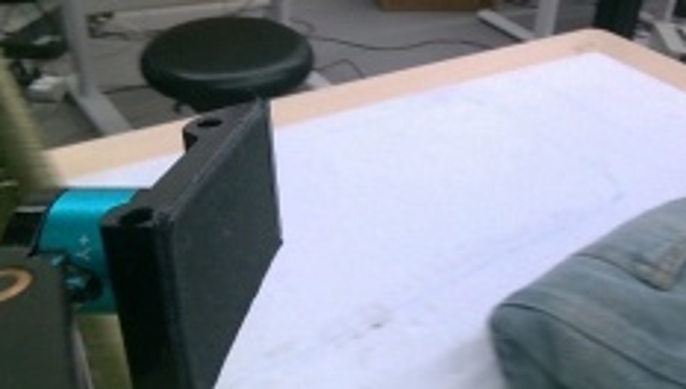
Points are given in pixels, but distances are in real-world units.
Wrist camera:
Tell me how far it is between the point at (658,57) and the point at (225,299). Reply in plain English.
Answer:
I get 716 mm.
What's the depth of the point at (469,290) in this frame? Reply in plain English.
Answer:
Roughly 360 mm from the viewpoint.
How far is it from the point at (322,254) over to the point at (66,131)? Reply in plain English.
Answer:
~1575 mm
Can you tell how far the point at (658,57) is from the camera? Reply in plain English.
Answer:
That's 676 mm.
For this image, is the camera closer to the point at (322,254) or not, when compared with the point at (66,131)? Write 1 for yes and 0 for no.
Answer:
1
From where this photo was taken, how far away is the point at (225,299)? Reply in plain English.
Answer:
90 mm or so.
If I'm looking through this camera, how far away is the point at (516,201)? Reply in plain English.
Answer:
Roughly 431 mm.
